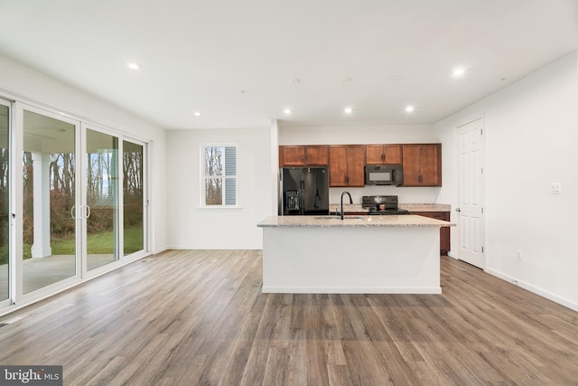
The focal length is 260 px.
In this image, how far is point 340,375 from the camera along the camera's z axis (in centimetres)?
171

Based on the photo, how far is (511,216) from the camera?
339 centimetres

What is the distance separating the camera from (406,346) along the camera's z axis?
202cm

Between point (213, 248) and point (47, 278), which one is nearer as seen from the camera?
point (47, 278)

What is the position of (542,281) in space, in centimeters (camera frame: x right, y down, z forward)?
(292, 102, 296)

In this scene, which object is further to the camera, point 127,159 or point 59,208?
point 127,159

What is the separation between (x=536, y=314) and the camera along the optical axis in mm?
2527

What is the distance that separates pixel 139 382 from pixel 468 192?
493 centimetres

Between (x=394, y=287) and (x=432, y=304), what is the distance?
1.44 ft

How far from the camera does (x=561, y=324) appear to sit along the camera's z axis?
2.31 m

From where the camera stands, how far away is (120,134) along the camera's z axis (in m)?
4.48

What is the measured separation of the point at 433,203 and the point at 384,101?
2.66 meters

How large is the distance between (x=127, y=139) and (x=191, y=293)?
3.23m

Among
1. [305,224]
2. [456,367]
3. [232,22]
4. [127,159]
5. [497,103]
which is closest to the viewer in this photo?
[456,367]

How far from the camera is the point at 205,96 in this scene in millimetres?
3740

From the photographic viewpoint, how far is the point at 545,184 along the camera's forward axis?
9.55 ft

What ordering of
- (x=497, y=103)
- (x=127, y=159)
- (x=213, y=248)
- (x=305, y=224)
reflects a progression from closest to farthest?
1. (x=305, y=224)
2. (x=497, y=103)
3. (x=127, y=159)
4. (x=213, y=248)

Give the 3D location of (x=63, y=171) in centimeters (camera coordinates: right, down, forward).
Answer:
(-300, -29, 341)

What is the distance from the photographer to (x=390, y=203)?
535cm

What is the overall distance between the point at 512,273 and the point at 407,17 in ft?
11.3

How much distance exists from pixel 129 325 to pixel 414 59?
3.89 meters

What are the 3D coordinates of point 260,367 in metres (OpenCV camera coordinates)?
(-0.20, 1.23, 1.80)

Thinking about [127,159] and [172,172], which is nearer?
[127,159]
